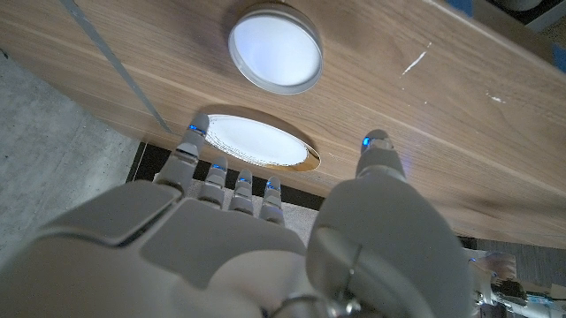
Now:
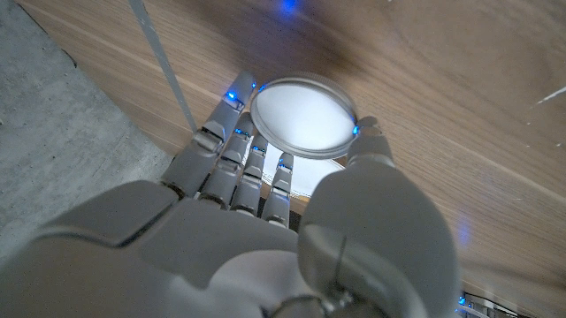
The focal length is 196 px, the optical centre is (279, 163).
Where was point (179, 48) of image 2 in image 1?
[118, 38]
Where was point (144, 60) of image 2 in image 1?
[85, 49]
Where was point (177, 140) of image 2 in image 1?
[140, 125]
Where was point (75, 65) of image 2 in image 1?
[6, 56]
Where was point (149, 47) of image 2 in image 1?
[88, 37]
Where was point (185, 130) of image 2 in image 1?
[145, 114]
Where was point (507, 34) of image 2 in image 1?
[367, 28]
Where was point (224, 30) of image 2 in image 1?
[158, 22]
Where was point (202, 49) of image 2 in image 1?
[142, 39]
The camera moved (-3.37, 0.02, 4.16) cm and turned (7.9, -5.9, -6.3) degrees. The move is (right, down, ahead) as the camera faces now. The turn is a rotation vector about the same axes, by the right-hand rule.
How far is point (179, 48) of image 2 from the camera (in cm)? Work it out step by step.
Same point in image 1: (118, 38)
Lens distortion: small, but non-square pixels can throw off triangulation
Depth ~ 21.3 cm
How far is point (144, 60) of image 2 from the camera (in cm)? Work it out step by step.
Same point in image 1: (85, 49)
Lens distortion: small, but non-square pixels can throw off triangulation
Depth ~ 26.0 cm
